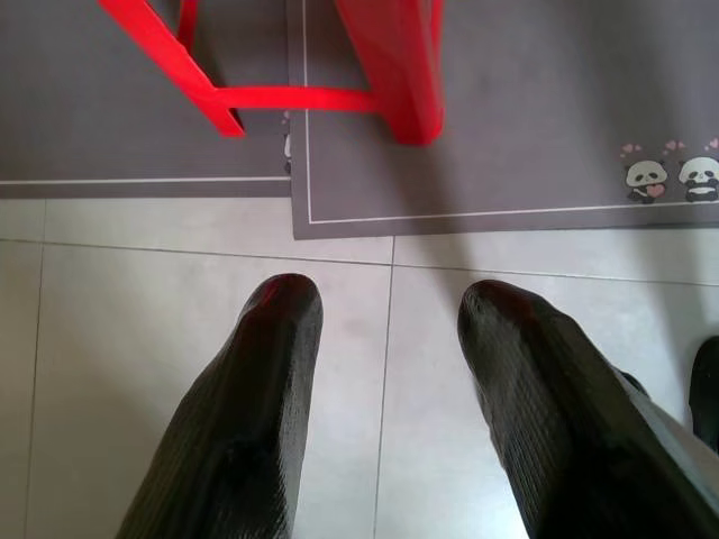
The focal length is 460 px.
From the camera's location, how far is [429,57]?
451 mm

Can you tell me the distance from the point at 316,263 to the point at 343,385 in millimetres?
193

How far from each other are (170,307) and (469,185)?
54.4 centimetres

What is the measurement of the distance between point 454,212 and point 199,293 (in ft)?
1.459

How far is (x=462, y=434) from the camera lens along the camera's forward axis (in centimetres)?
68.1

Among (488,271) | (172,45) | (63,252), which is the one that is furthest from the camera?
(63,252)

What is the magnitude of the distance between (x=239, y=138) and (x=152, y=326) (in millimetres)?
372

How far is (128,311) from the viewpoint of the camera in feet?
2.707

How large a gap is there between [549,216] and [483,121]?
157 millimetres

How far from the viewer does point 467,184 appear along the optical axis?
25.22 inches

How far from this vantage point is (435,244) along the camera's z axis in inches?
26.56

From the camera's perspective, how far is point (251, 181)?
0.727 m

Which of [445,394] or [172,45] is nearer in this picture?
[172,45]

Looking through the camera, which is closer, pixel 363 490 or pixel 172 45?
pixel 172 45

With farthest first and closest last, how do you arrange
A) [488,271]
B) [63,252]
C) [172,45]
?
1. [63,252]
2. [488,271]
3. [172,45]

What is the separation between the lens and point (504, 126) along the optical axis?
0.613 metres

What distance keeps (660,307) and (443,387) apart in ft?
1.038

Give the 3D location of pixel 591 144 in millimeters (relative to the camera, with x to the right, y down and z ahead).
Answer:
(298, -162, 595)

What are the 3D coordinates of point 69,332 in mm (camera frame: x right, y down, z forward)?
(-546, 120, 847)

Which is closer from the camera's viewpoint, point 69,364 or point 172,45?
point 172,45

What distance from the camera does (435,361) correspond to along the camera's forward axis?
68.2 centimetres

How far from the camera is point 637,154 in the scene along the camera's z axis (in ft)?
1.937

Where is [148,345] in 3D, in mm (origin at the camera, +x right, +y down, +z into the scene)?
(-386, 138, 823)
